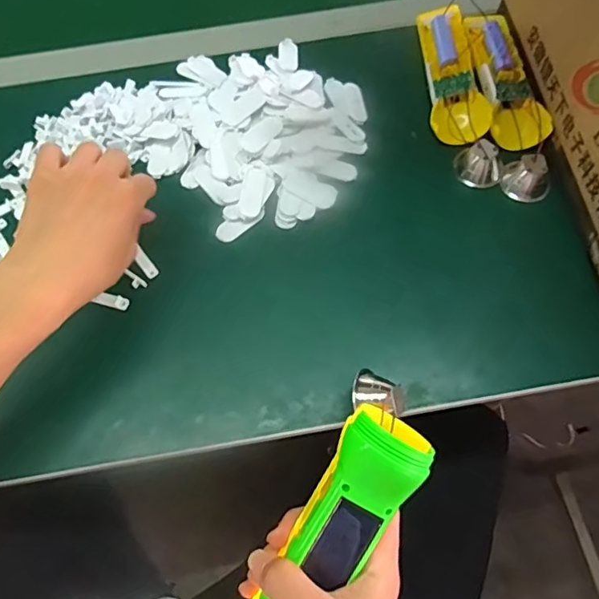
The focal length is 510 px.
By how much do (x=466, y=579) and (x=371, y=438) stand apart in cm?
31.8

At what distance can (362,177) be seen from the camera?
475 millimetres

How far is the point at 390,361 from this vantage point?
0.42 metres

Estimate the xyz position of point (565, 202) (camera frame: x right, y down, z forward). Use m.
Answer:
(0.241, -0.089, 0.473)

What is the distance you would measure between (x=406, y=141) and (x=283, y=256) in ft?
0.55

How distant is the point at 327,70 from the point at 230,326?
11.60 inches

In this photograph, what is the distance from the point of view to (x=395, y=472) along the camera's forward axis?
0.978ft

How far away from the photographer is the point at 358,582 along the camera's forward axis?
299 millimetres

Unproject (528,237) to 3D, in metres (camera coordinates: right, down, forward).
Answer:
(0.199, -0.055, 0.457)

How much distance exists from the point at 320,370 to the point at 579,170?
0.908 ft

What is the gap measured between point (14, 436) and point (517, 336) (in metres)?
0.40

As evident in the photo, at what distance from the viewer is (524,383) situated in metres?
0.41

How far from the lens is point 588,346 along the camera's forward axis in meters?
0.42

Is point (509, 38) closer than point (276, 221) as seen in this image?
No

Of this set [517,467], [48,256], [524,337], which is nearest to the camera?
[48,256]

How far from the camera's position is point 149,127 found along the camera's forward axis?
47.9 cm

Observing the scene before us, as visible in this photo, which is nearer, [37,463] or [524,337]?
[37,463]

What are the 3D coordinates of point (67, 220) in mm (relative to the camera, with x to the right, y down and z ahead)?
(-150, -52, 321)

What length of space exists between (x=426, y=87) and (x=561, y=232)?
0.19 m

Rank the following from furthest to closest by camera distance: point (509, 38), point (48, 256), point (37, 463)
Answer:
point (509, 38) → point (37, 463) → point (48, 256)

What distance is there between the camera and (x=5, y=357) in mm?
307

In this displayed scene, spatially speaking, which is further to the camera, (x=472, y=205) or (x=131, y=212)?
(x=472, y=205)

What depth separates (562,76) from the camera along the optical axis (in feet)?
1.46
